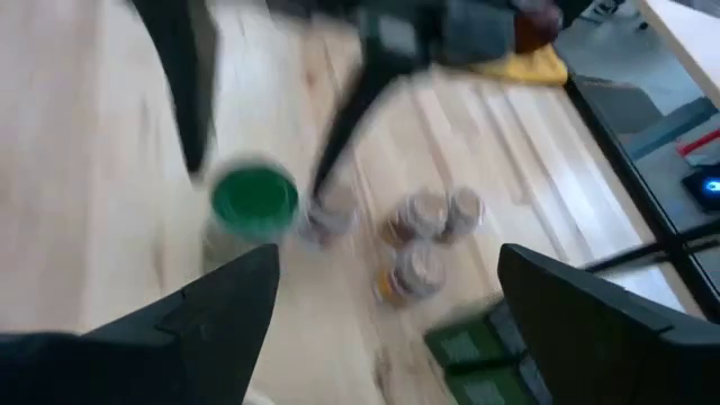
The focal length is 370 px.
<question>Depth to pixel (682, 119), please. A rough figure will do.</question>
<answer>124 centimeters.</answer>
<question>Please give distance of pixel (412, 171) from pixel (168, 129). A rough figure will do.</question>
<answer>23 centimeters.</answer>
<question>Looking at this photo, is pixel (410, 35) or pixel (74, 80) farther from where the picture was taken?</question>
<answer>Pixel (74, 80).</answer>
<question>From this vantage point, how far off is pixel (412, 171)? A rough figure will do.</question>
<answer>38 centimeters.</answer>
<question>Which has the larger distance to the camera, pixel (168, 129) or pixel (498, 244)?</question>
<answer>Pixel (498, 244).</answer>
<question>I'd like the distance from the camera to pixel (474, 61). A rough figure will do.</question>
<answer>15 centimeters.</answer>
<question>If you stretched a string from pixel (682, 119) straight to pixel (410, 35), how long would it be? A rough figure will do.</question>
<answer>155 centimeters.</answer>
